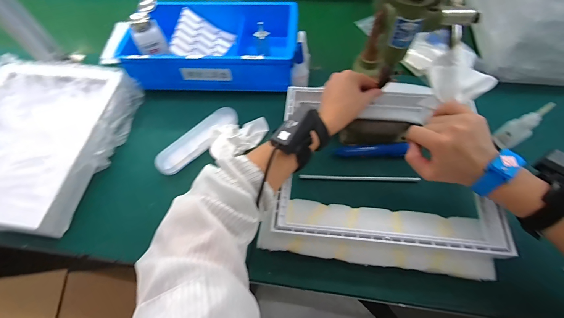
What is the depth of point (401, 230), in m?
0.421
